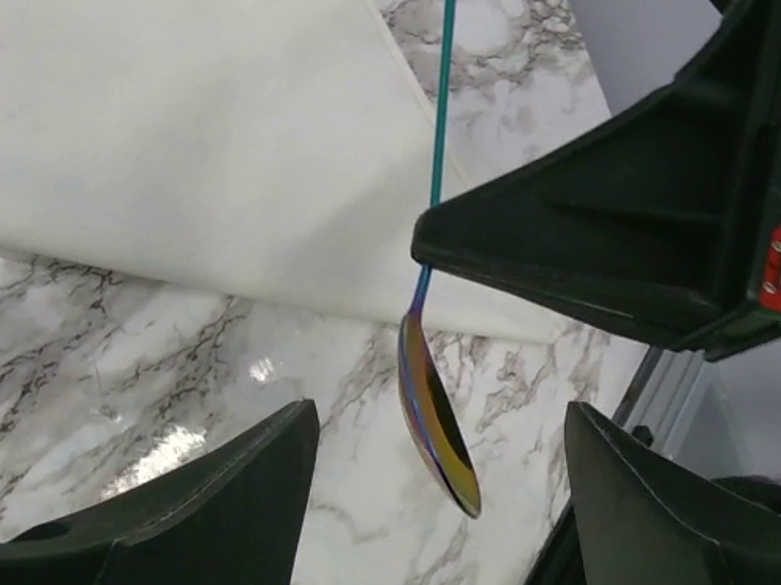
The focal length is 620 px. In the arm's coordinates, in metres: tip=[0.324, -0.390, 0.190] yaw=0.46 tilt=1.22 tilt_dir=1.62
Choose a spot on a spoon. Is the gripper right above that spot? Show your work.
Spoon: at (432, 421)
Where the gripper would land: (409, 417)
Gap right in the picture ≈ 0.006 m
Gap up in the picture ≈ -0.002 m
Picture right, in the arm's axes = (cos(yaw), sin(yaw)) = (cos(0.46), sin(0.46)) = (0.896, 0.444)
Picture up, in the arm's axes = (-sin(yaw), cos(yaw)) = (-0.444, 0.896)
Move = gap right × picture right + gap up × picture up = 0.006 × (0.896, 0.444) + (-0.002) × (-0.444, 0.896) = (0.006, 0.001) m
Target = tip + move = (0.324, -0.390) + (0.006, 0.001) = (0.330, -0.389) m
Length of the move = √(0.006² + 0.001²) = 0.006 m
Lined up (within 0.02 m)? 0.006 < 0.02, so yes
